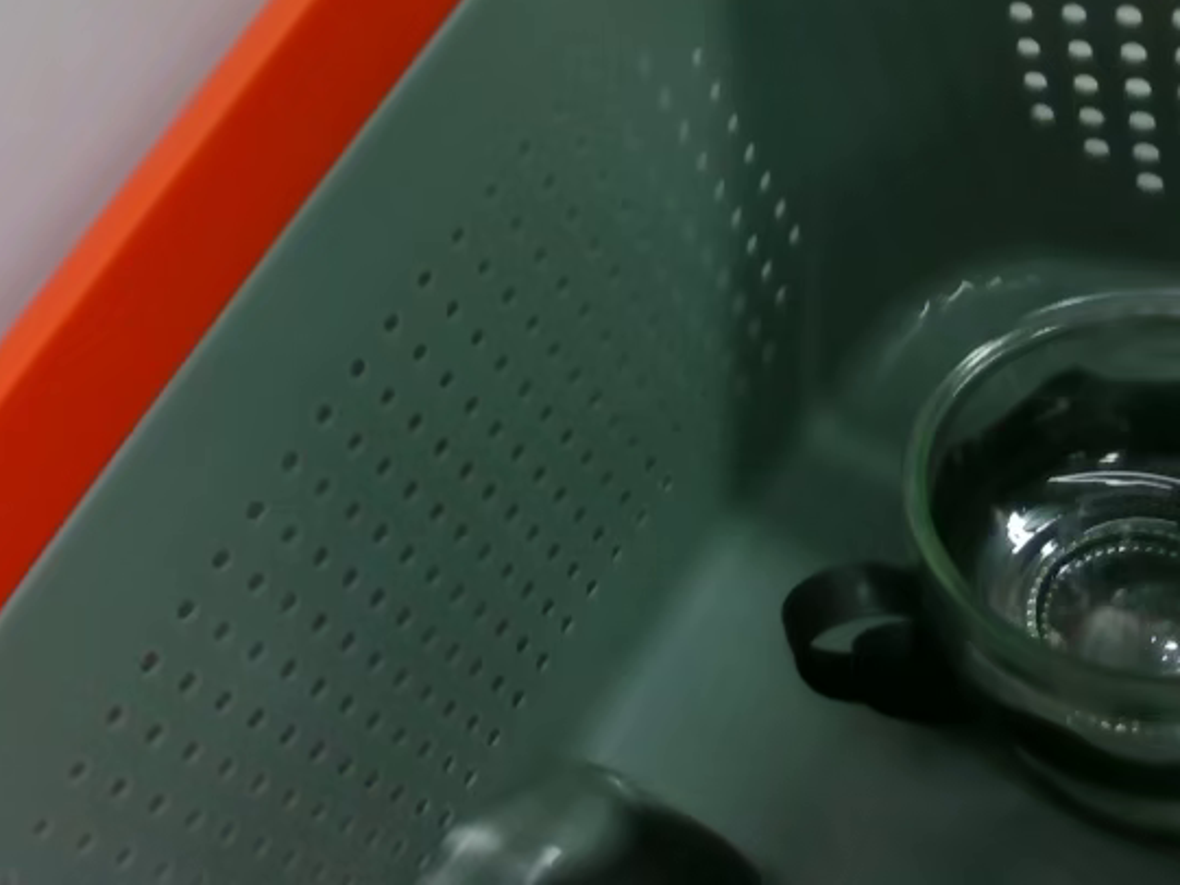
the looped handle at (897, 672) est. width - 2.5 cm
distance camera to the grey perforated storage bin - 28.5 cm
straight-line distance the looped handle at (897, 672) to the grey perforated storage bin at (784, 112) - 11.8 cm
